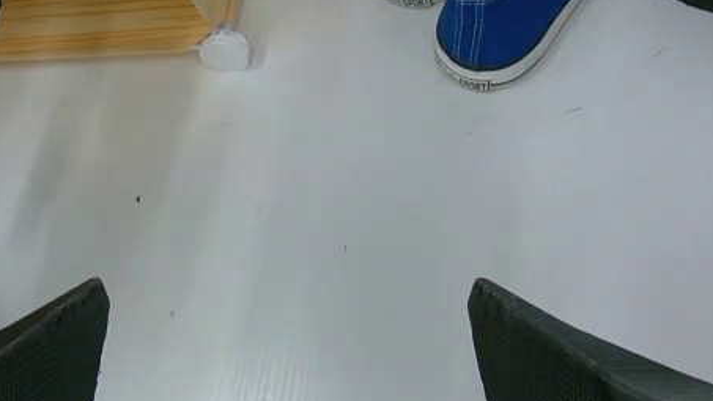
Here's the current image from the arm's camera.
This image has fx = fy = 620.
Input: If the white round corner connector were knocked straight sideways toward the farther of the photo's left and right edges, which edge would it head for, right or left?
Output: Right
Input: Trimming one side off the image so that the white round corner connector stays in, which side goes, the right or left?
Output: Right
